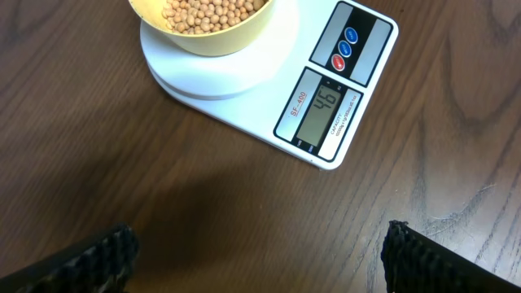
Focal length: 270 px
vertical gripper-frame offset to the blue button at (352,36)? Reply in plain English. Nudge it 2.3 inches up.
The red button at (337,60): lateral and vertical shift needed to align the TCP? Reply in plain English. Correction is 2.6 inches right and 1.5 inches up.
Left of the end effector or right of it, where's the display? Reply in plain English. The display? right.
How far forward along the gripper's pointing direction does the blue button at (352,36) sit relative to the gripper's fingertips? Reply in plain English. Approximately 7.2 inches.
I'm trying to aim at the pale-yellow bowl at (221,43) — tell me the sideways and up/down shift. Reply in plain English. Approximately 1.1 inches left and 2.2 inches up.
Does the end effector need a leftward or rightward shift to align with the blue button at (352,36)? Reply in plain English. The answer is right.
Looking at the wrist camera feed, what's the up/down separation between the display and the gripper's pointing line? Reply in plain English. Go 0.4 inches up.
